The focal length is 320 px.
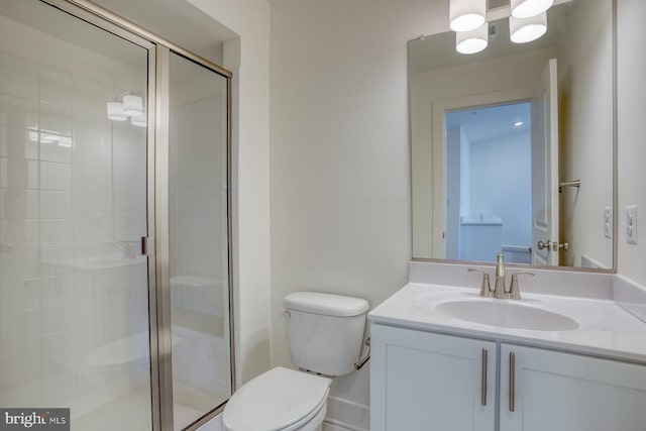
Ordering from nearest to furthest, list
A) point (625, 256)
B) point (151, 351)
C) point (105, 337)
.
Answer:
point (625, 256) → point (151, 351) → point (105, 337)

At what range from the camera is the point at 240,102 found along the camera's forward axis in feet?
5.74

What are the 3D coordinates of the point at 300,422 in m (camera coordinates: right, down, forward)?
(-0.08, 0.75, 1.16)

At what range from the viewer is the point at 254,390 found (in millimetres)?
1333

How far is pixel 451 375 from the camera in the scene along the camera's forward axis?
984 millimetres

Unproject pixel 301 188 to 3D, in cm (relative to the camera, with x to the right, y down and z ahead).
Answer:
(-12, -16, 185)

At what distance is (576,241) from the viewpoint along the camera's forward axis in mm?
1302

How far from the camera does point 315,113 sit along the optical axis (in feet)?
5.89

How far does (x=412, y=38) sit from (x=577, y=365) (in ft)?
4.75

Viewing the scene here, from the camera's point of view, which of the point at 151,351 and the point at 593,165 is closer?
the point at 593,165

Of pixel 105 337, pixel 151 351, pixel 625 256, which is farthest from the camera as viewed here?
pixel 105 337

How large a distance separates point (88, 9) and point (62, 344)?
5.20ft

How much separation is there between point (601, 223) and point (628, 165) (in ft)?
0.80

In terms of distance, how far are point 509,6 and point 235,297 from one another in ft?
6.16

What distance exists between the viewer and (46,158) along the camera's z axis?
1564 millimetres

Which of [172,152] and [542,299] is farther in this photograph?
[172,152]

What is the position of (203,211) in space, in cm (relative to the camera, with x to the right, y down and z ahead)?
(-69, -2, 186)

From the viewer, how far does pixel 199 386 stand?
1.77 m

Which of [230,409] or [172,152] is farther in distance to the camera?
[172,152]

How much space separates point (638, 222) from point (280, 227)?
60.7 inches

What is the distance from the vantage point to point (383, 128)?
162 cm

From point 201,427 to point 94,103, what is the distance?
5.71ft

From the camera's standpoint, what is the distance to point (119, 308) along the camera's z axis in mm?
1762
